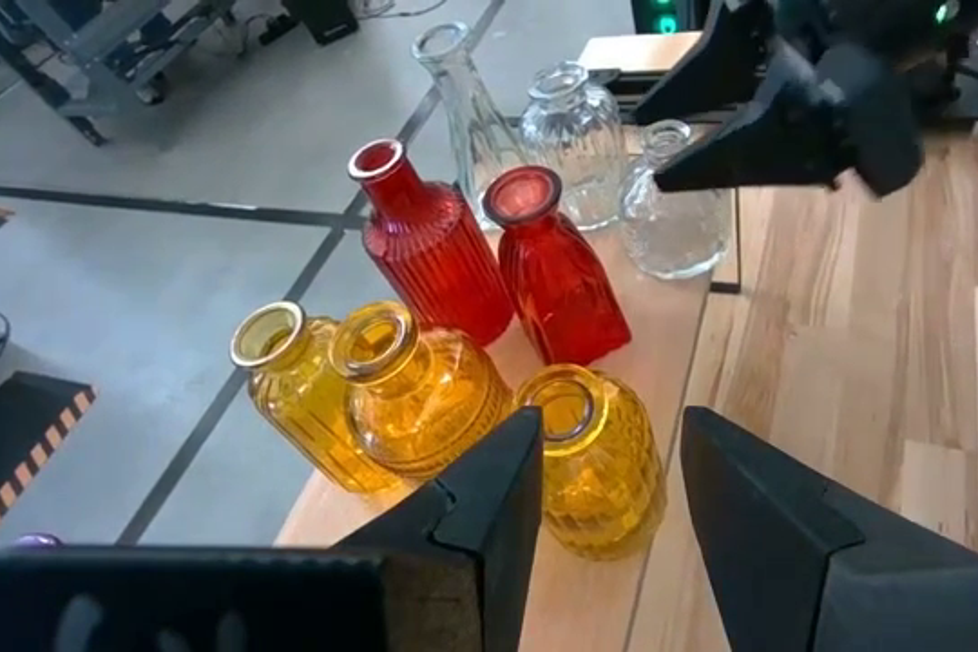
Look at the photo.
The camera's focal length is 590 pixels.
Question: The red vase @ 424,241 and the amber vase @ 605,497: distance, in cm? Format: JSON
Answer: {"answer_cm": 15.8}

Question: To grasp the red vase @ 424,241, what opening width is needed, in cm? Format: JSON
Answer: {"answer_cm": 5.4}

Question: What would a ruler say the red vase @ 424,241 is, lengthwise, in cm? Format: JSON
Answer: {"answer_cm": 12.7}

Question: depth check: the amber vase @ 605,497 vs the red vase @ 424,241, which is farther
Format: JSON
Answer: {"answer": "red vase"}

